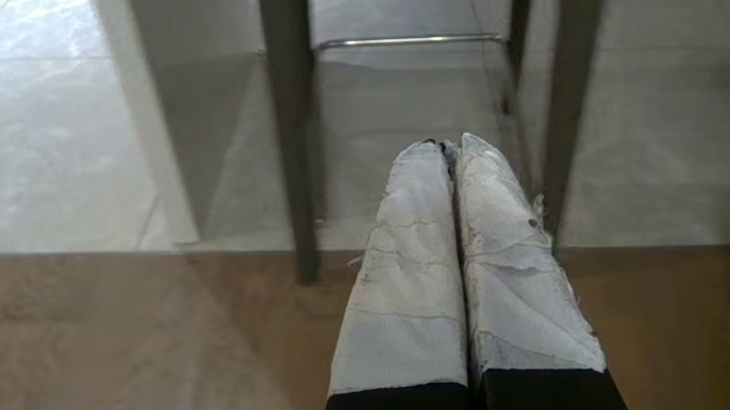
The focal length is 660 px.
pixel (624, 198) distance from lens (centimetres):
111
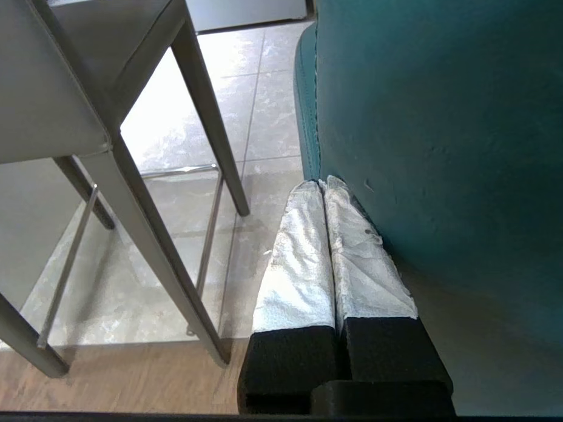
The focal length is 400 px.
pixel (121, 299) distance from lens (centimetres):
98
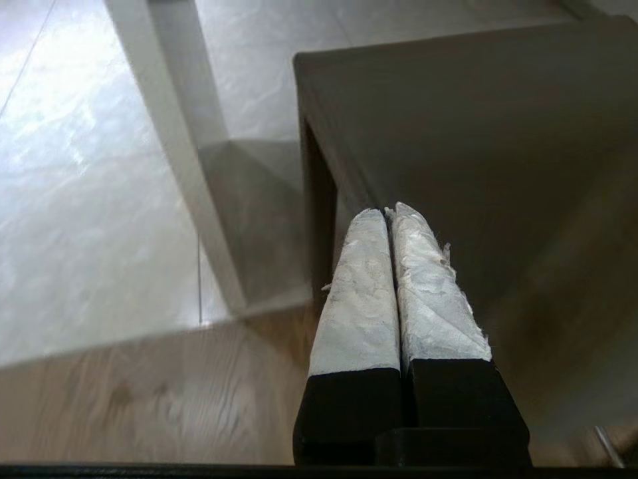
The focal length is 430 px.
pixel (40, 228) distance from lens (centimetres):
114
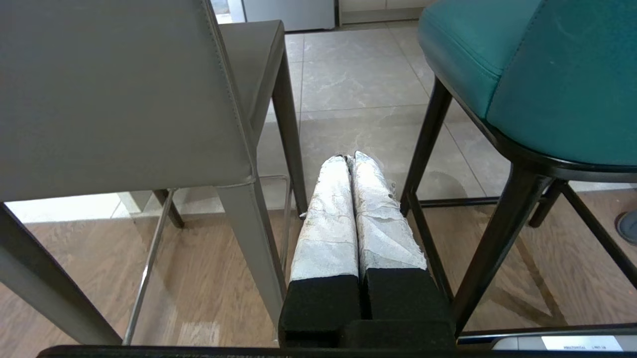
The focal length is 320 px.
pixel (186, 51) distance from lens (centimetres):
24
